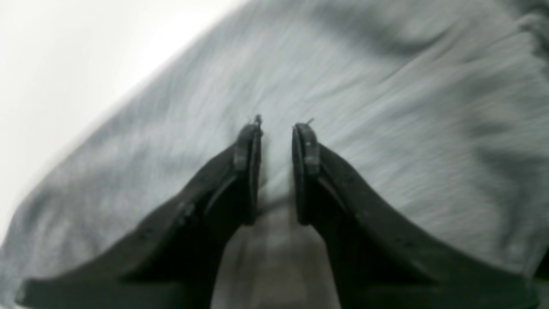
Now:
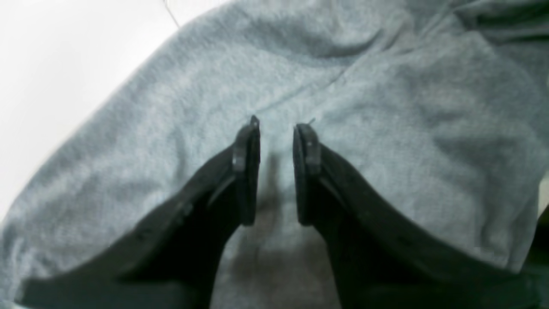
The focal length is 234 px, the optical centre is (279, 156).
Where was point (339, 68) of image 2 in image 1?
[394, 67]
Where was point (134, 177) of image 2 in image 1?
[181, 151]
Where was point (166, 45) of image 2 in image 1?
[227, 17]
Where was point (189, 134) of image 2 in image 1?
[241, 114]
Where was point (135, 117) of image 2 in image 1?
[188, 89]
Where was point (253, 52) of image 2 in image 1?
[312, 36]
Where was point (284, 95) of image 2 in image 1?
[339, 85]
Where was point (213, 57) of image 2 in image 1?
[272, 36]
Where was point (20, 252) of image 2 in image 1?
[56, 216]
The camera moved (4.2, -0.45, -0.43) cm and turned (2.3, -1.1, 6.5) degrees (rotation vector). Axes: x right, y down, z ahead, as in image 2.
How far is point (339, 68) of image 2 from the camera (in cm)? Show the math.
In image 1: (394, 67)
Lens distortion: small
With the camera's turn undone = (394, 67) rotated by (-2.3, 1.1, -6.5) degrees = (388, 64)
Parallax in x = 388 - 339 = 49 px
Pixels from centre = 388 - 279 = 109 px
Depth = (focal length * move right - pixels from centre * move ahead) / parallax = (234 * 4.2 - 109 * (-0.43)) / 49 = (982.8 - (-46.87)) / 49 = 1029.67 / 49 = 21.0 cm
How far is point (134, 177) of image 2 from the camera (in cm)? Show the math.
In image 1: (181, 151)
Lens distortion: small
With the camera's turn undone = (181, 151) rotated by (-2.3, 1.1, -6.5) degrees = (187, 171)
Parallax in x = 187 - 134 = 53 px
Pixels from centre = 187 - 279 = -92 px
Depth = (focal length * move right - pixels from centre * move ahead) / parallax = (234 * 4.2 - (-92) * (-0.43)) / 53 = (982.8 - 39.56) / 53 = 943.24 / 53 = 17.8 cm
